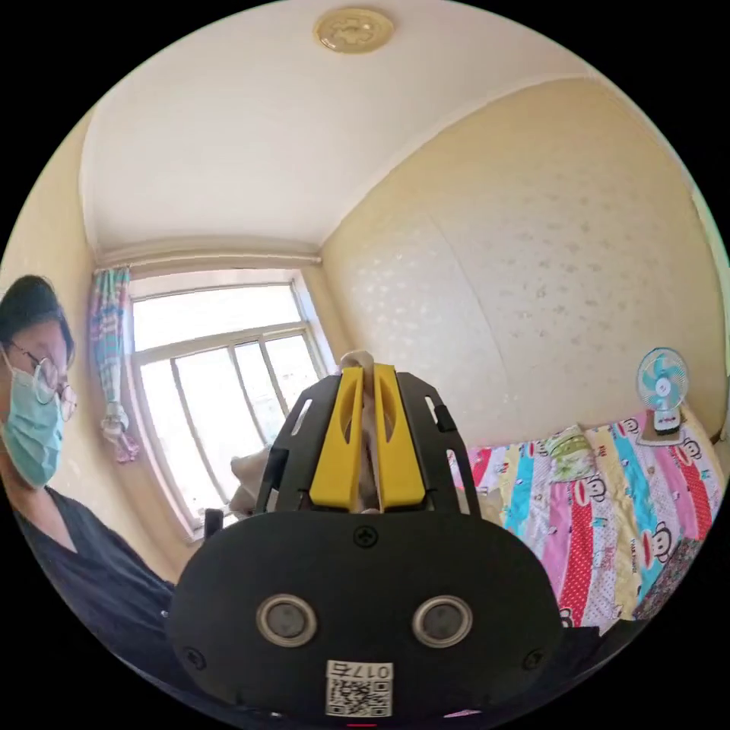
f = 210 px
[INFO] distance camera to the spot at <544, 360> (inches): 41.9
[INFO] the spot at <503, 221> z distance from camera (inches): 40.4
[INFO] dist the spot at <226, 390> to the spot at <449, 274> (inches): 82.0
